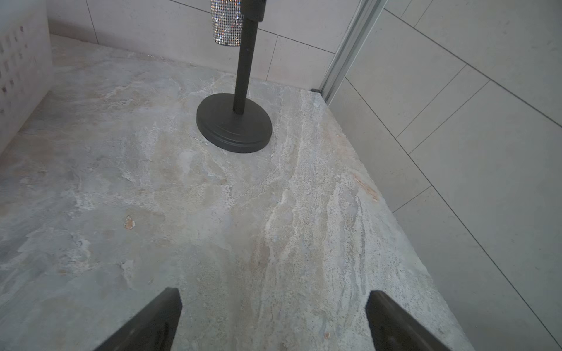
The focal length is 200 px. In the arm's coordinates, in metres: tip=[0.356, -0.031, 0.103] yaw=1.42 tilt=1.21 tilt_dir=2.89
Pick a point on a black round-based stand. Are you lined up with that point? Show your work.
Black round-based stand: at (234, 125)
Spot straight below the gripper: (244, 326)
Gap right in the picture ≈ -0.042 m
Gap up in the picture ≈ 0.217 m
Picture right, in the arm's axes = (cos(yaw), sin(yaw)) = (cos(1.42), sin(1.42)) = (0.150, 0.989)
Picture up, in the arm's axes = (-sin(yaw), cos(yaw)) = (-0.989, 0.150)
Move = gap right × picture right + gap up × picture up = -0.042 × (0.150, 0.989) + 0.217 × (-0.989, 0.150) = (-0.221, -0.009) m
Goal = tip + move = (0.356, -0.031) + (-0.221, -0.009) = (0.135, -0.040) m
Length of the move = √((-0.221)² + (-0.009)²) = 0.221 m
Lined up (within 0.02 m)? 0.221 ≥ 0.02, so no
